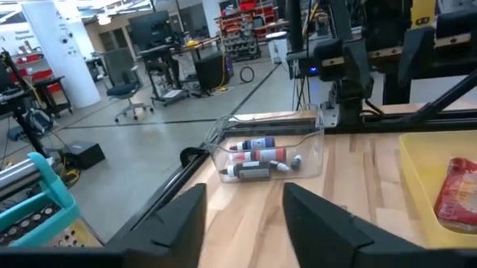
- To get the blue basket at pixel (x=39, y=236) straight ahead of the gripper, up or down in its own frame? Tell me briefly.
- Shift down.
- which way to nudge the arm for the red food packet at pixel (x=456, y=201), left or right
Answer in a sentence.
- With respect to the fingers, the red food packet at pixel (x=456, y=201) is located on the right.
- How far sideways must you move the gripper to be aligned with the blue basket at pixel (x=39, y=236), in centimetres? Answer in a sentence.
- Measured left/right from the fingertips, the blue basket at pixel (x=39, y=236) sits 17.7 centimetres left.
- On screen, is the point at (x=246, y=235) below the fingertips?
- Yes.
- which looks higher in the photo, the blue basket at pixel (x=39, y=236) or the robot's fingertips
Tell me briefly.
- In the photo, the robot's fingertips appear higher than the blue basket at pixel (x=39, y=236).
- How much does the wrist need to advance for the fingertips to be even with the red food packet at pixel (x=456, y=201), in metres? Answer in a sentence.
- The axial distance from the jaws to the red food packet at pixel (x=456, y=201) is 0.234 metres.
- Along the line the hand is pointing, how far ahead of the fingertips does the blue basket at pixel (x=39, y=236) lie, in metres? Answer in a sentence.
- Ignoring sideways offset, the blue basket at pixel (x=39, y=236) is ahead of the fingertips along the gripper's axis by 0.094 metres.
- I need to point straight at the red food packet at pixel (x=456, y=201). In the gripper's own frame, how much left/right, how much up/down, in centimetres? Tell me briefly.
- Move 33.5 centimetres right and 15.1 centimetres down.
